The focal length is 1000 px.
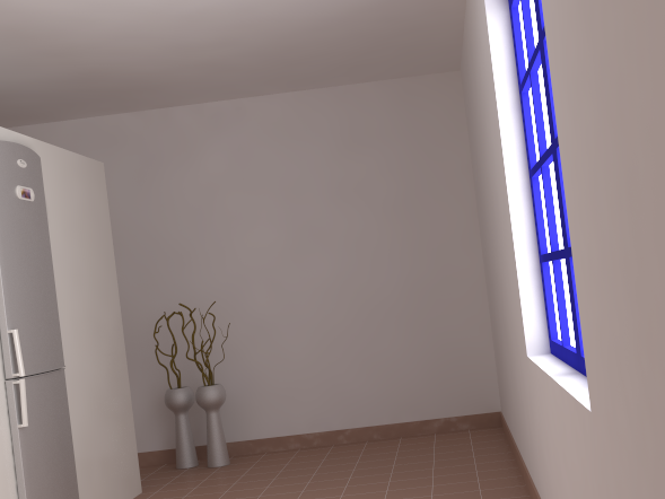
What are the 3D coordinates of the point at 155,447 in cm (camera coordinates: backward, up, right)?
(-714, -140, -125)

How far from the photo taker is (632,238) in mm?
1524

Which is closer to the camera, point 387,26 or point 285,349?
point 387,26

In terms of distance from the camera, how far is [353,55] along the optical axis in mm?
6237

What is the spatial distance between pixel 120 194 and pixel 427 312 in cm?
233

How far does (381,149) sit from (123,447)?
8.80ft

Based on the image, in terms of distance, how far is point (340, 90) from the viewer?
708cm

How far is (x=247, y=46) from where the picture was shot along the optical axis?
576 centimetres

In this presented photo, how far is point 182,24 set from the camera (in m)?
5.18

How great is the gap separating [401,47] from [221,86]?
1.28 meters

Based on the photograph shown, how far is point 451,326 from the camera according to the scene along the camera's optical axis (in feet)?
22.8

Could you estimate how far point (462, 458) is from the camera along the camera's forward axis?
580 cm

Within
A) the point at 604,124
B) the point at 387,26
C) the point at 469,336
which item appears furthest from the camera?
the point at 469,336

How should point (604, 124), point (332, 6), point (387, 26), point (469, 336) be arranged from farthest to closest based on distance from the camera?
point (469, 336) > point (387, 26) > point (332, 6) > point (604, 124)

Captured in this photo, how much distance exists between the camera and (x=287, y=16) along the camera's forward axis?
5.23 meters

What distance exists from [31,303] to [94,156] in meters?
2.75

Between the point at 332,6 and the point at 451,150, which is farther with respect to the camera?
the point at 451,150

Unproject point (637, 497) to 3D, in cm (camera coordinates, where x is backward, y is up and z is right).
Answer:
(-175, -44, 54)

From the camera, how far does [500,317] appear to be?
5549 mm

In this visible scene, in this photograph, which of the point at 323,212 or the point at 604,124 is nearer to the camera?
the point at 604,124

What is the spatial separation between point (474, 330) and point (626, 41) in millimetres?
5611

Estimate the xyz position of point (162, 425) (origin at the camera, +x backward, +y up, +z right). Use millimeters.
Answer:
(-7146, -1242, -1200)

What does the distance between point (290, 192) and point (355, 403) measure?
155cm
